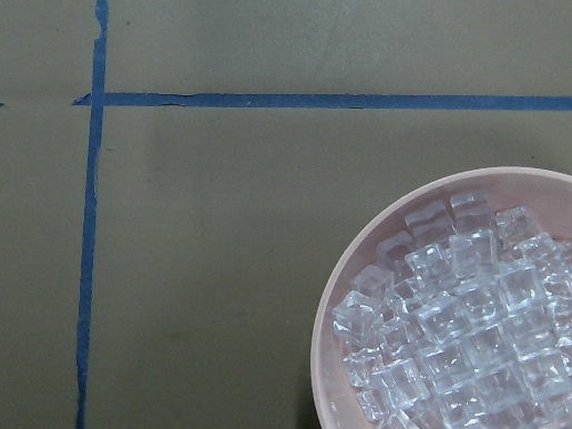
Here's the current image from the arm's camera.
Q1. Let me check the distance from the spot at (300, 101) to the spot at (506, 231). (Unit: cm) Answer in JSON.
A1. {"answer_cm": 16.3}

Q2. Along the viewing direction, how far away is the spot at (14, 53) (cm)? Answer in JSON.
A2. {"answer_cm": 38.2}

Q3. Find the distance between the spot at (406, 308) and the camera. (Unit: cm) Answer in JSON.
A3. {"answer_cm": 31.3}

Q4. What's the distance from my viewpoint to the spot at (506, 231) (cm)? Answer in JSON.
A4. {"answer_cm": 31.4}

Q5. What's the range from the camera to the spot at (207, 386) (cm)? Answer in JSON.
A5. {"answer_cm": 36.8}

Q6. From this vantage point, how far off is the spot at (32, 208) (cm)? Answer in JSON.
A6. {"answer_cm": 37.7}

